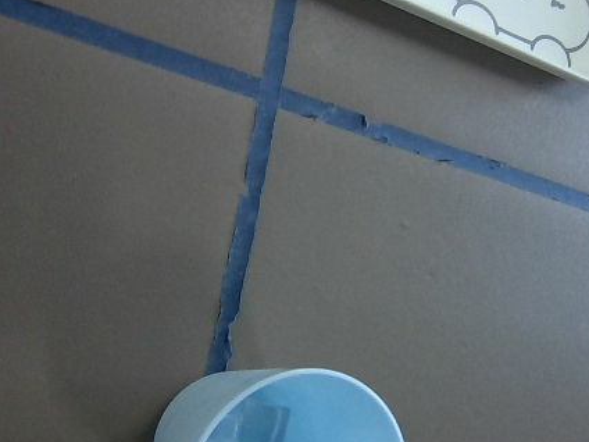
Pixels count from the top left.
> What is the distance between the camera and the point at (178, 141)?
about 10.7 inches
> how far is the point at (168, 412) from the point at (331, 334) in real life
about 3.1 inches
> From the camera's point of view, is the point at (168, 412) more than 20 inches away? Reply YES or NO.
NO
